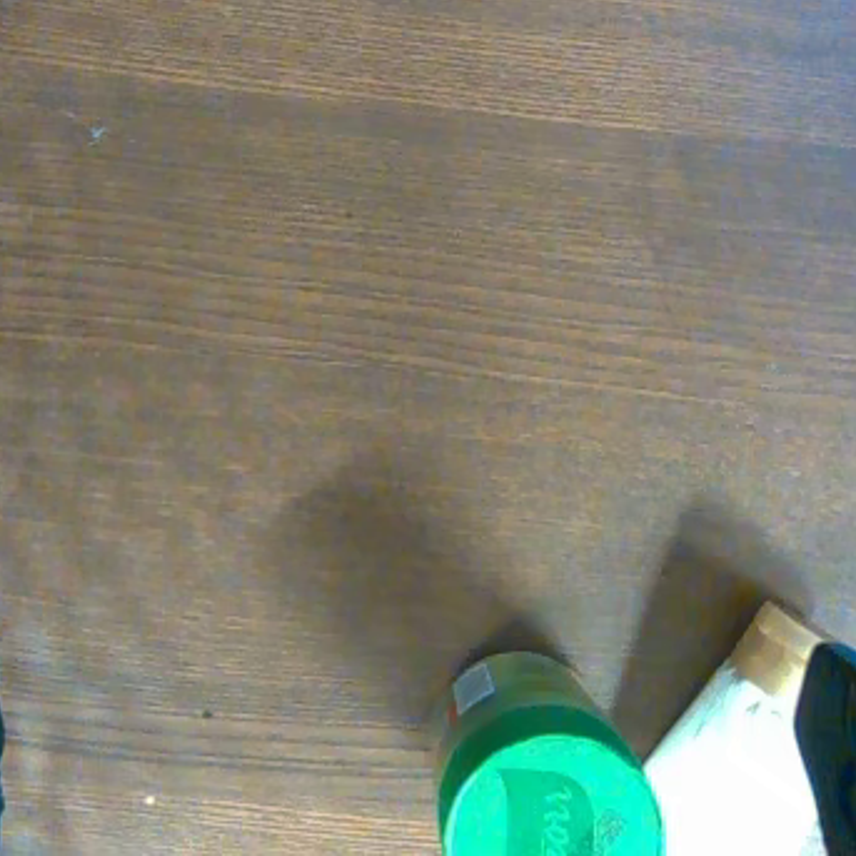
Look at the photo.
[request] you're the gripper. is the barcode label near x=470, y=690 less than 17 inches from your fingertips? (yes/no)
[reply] yes
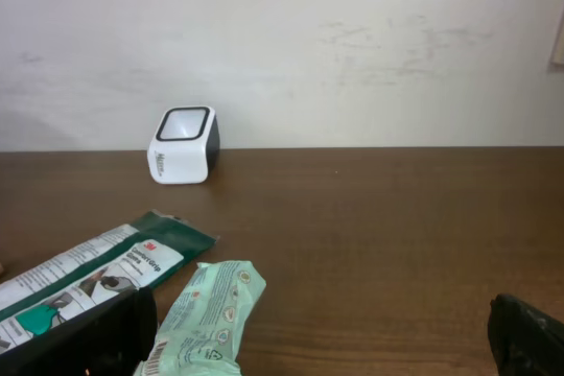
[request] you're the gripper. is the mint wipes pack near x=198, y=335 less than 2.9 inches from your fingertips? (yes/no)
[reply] no
